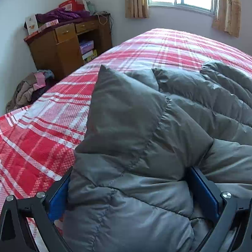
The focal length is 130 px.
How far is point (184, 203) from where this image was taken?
0.245ft

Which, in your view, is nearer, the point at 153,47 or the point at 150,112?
the point at 150,112

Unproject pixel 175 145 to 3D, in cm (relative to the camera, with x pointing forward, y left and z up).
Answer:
(9.6, -3.9, -1.6)

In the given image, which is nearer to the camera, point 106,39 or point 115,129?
point 115,129

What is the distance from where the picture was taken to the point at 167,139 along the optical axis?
97 mm

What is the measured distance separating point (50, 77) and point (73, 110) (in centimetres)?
137.4

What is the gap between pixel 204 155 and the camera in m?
0.10

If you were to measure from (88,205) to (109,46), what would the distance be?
84.06 inches

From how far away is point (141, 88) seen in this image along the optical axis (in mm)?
113

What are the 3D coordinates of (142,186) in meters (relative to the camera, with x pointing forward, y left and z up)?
(0.081, -0.011, -0.041)

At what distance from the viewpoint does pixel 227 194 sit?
0.183 ft

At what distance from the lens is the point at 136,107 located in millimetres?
103

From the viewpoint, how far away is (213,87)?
129mm

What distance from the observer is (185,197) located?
0.08 m

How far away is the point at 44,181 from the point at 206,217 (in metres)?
0.15

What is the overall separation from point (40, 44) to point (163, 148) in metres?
1.56

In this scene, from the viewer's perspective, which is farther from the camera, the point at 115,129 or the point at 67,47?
the point at 67,47
